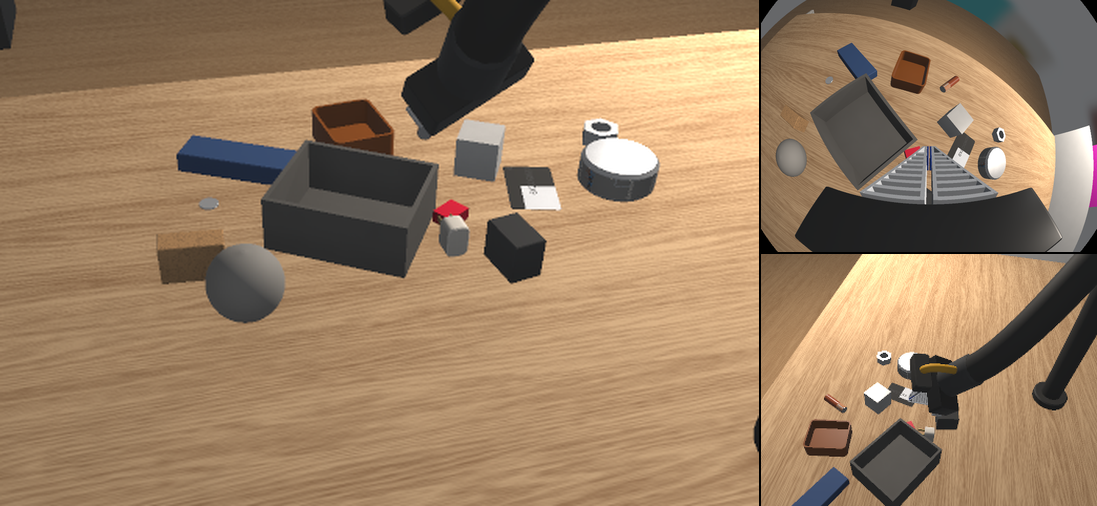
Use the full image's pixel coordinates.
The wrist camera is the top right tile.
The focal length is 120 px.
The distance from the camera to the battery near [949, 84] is 0.286m.
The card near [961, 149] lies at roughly 0.275m from the camera.
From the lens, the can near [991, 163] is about 0.256m away.
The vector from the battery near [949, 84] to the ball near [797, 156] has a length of 0.353m.
